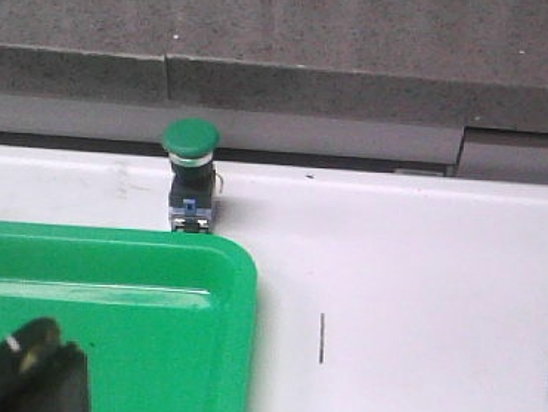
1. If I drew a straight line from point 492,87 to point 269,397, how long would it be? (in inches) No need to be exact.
About 10 inches apart.
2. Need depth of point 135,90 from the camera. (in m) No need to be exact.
Around 0.54 meters.
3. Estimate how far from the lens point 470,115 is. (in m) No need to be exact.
Approximately 0.53 meters.
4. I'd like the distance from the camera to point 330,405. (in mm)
The depth is 421 millimeters.
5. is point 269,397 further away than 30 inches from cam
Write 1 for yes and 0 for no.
0
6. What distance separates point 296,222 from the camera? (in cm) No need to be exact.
53 centimeters or so.
